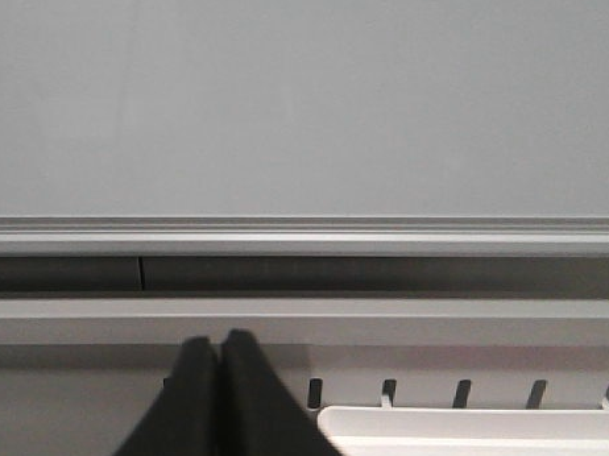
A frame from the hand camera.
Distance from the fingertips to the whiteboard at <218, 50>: 17.1 cm.
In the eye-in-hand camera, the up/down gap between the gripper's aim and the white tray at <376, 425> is 17.1 cm down.
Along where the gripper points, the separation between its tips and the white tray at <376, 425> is 19.7 cm.
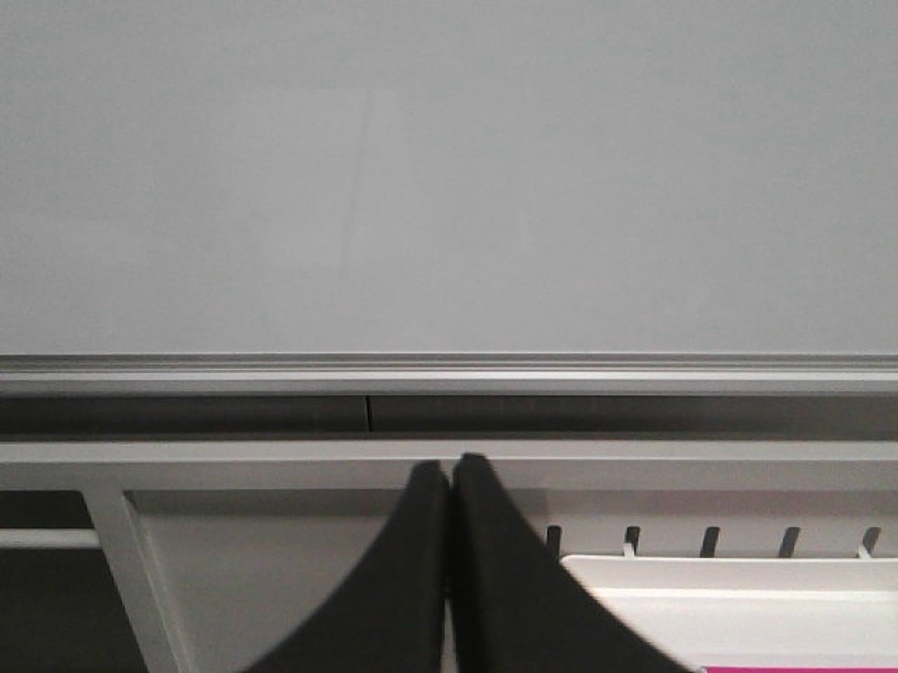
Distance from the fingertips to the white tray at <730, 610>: 29.4 cm.
